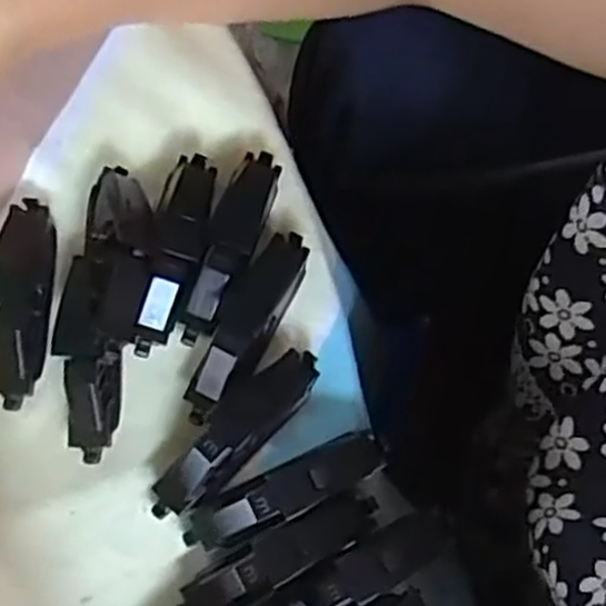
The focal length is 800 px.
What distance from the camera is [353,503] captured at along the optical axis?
29.4cm

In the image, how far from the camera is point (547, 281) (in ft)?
1.164

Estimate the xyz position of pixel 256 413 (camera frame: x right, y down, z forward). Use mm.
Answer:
(-17, 41, 295)

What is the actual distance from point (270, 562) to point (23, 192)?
0.179 metres

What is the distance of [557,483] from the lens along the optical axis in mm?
337

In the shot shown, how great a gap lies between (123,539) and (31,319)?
92 mm

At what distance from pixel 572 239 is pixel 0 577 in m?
0.260

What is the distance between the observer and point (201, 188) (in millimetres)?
332

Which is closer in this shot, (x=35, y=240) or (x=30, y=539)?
(x=30, y=539)

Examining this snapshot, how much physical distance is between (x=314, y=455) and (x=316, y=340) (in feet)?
0.165

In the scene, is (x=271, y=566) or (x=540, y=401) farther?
(x=540, y=401)

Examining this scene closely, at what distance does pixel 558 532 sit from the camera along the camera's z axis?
31.2 cm

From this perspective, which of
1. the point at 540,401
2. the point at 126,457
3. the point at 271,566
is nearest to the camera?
the point at 271,566

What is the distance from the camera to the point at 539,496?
0.337 metres

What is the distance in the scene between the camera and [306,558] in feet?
0.921

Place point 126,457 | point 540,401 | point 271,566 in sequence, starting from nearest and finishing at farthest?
point 271,566, point 126,457, point 540,401

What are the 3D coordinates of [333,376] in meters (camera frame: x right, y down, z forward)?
(0.012, 0.029, 0.314)

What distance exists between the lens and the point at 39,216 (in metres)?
0.328

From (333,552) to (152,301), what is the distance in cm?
11.6

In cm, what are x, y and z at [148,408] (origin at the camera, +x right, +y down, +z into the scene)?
(-6.0, 4.2, 31.2)

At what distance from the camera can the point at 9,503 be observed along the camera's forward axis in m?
0.300

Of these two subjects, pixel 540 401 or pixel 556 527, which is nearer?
pixel 556 527

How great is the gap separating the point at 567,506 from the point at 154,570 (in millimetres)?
169
